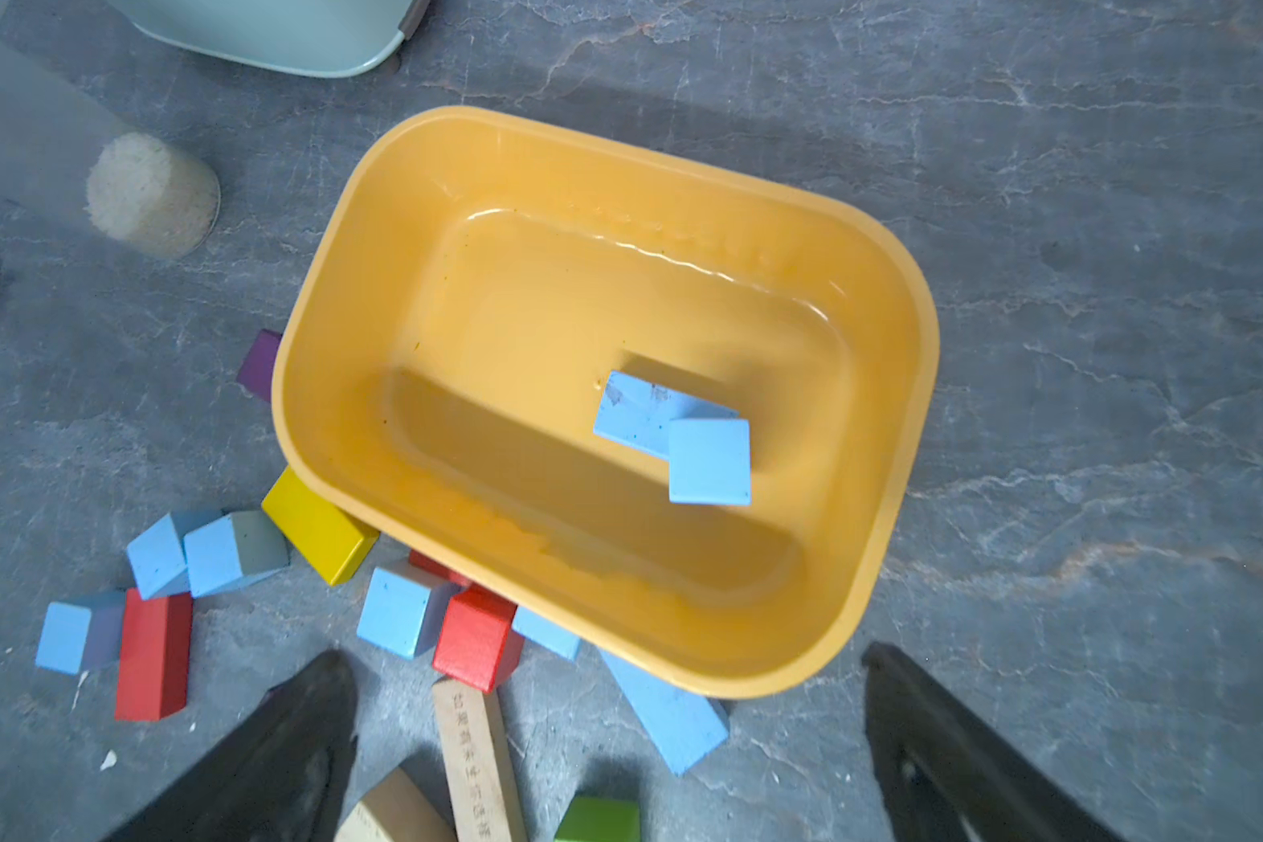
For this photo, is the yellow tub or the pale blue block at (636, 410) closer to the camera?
The pale blue block
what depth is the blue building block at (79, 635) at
Roughly 27.4 cm
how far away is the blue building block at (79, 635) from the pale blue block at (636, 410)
Roughly 30.4 cm
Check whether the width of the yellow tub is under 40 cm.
Yes
